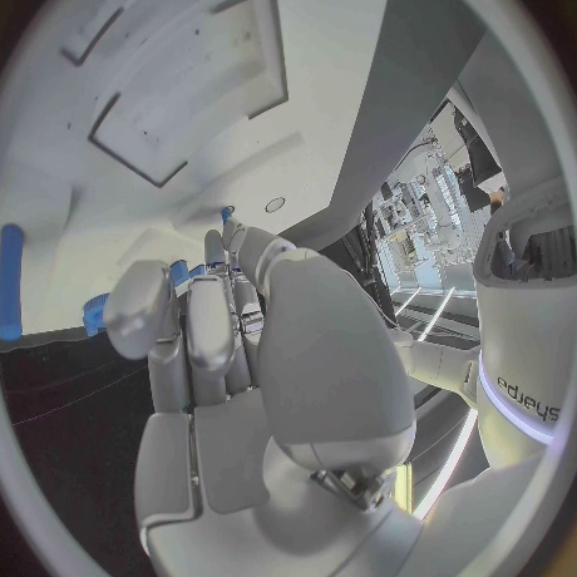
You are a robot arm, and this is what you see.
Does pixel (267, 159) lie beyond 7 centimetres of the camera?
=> yes
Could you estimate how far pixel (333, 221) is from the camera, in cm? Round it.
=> Roughly 37 centimetres from the viewpoint.
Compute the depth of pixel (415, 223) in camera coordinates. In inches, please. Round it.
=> Estimated at 100 inches.
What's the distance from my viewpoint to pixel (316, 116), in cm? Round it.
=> Estimated at 9 centimetres.
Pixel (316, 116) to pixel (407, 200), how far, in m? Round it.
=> Somewhere around 3.49 metres.
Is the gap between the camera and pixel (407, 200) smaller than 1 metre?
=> no
